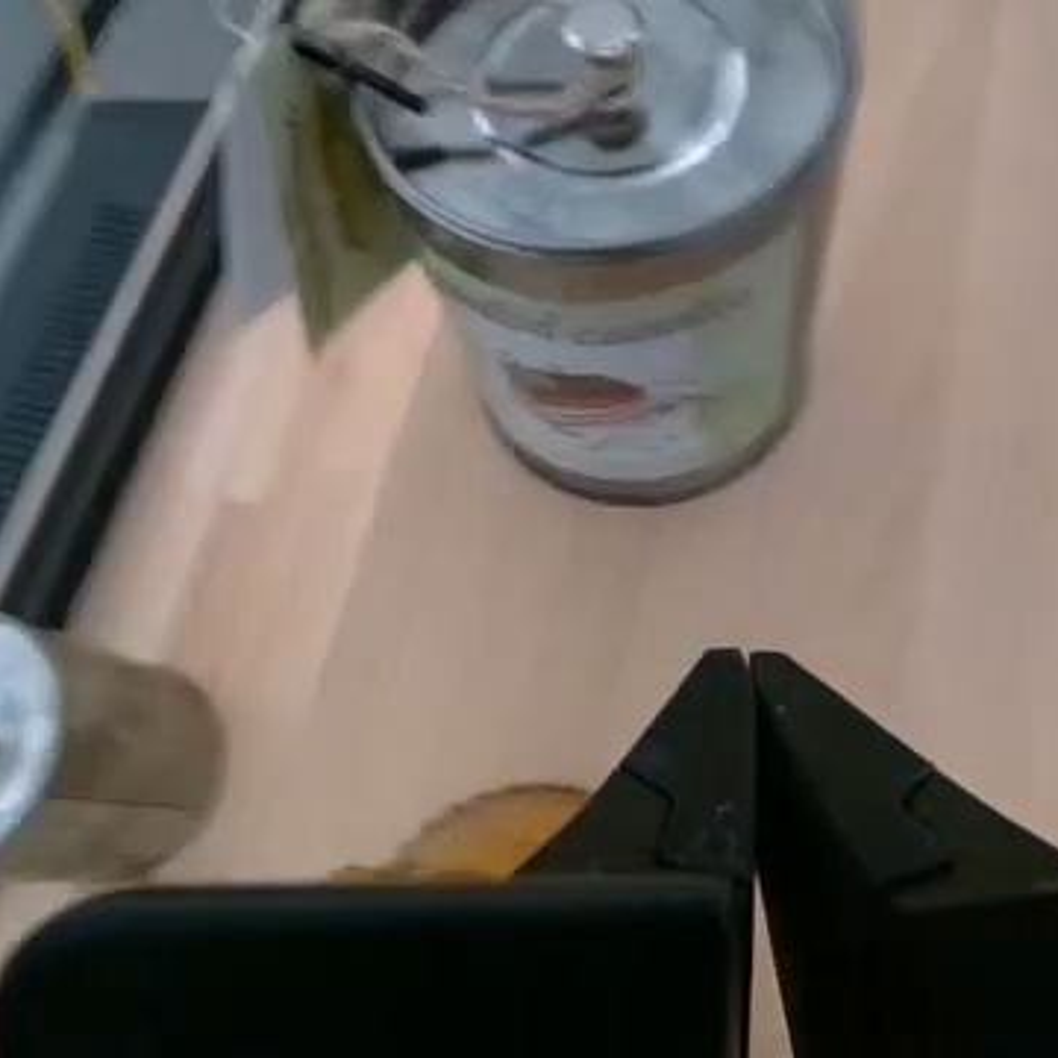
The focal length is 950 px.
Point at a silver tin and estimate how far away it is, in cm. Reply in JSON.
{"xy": [618, 230], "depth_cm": 13.3}
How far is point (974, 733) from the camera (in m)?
0.191
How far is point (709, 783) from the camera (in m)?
0.073
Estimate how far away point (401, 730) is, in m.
0.196
